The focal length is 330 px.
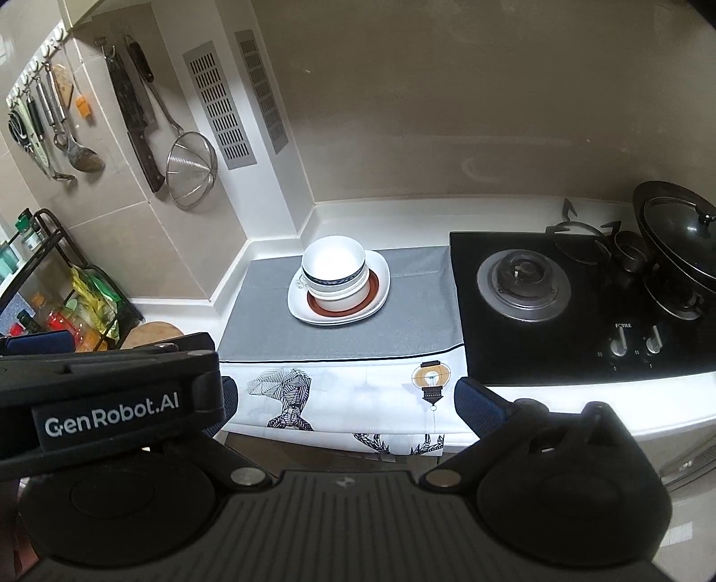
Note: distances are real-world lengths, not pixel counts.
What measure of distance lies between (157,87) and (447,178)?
0.702 meters

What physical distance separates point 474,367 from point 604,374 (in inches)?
9.80

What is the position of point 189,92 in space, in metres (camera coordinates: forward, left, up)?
(0.559, 0.343, 0.451)

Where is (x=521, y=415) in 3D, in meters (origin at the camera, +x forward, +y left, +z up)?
(0.078, -0.046, -0.031)

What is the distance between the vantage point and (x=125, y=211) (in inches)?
21.69

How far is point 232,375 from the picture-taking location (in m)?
0.621

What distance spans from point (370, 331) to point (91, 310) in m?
0.716

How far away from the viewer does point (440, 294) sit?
65.1cm

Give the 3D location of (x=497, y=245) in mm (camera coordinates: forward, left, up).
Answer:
(715, -344, 130)

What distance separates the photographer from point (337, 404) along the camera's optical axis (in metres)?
0.537

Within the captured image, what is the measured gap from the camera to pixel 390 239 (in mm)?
814

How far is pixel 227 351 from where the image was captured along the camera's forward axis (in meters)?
0.671

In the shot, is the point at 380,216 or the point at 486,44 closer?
the point at 486,44

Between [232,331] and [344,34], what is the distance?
0.704m

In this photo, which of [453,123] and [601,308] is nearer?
[601,308]

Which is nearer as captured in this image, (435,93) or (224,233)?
(435,93)

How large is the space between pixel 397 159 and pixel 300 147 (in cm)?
24.9

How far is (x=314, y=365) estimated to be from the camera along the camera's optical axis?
0.602 metres

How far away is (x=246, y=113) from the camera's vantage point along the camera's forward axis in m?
0.595

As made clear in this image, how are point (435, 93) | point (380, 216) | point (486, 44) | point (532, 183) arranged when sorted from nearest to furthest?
1. point (486, 44)
2. point (435, 93)
3. point (532, 183)
4. point (380, 216)

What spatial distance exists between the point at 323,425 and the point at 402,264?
1.285 ft

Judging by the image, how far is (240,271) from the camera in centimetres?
81.1

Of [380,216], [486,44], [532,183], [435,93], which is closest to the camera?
[486,44]
